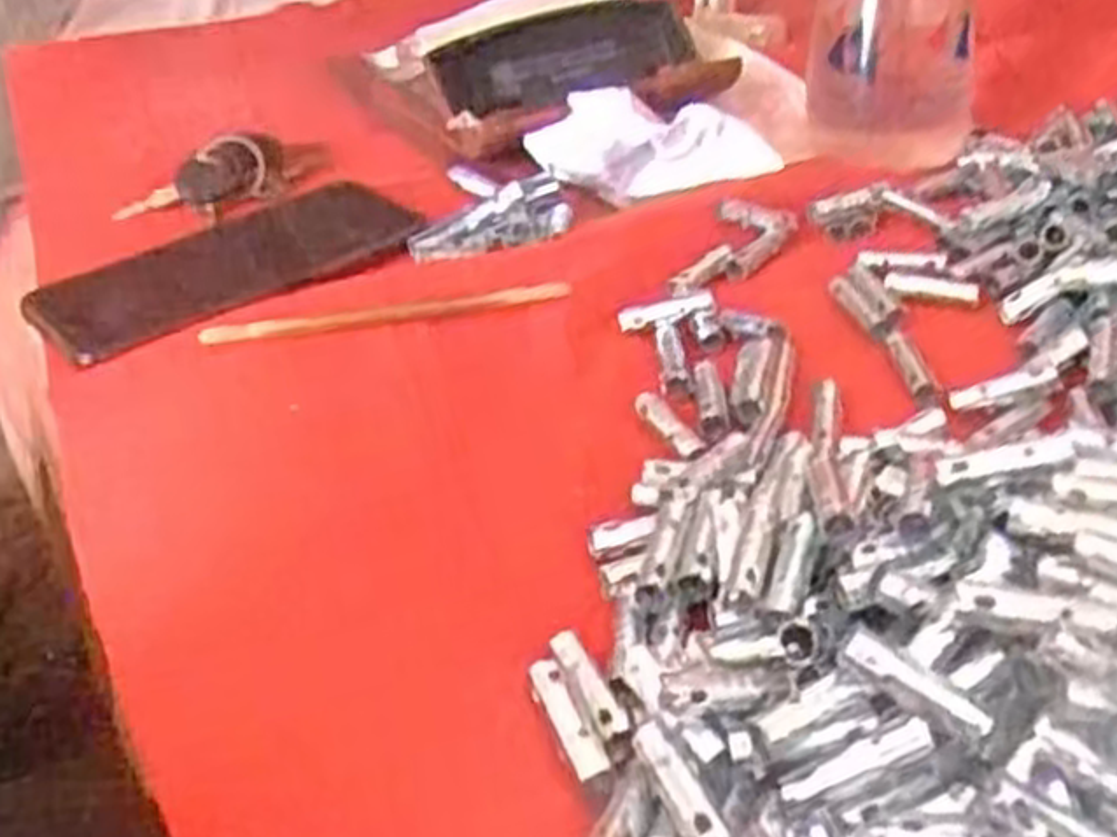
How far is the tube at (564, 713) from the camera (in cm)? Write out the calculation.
Opposite edges: (532, 663), (599, 776)
True size ≈ 3.4 cm
Apparent size = √((599 − 532)² + (776 − 663)²) = 131 px
Focal length ≈ 1220 px
Distance = focal length × true size / apparent size = 1220 × 3.4 / 131 = 31.7 cm
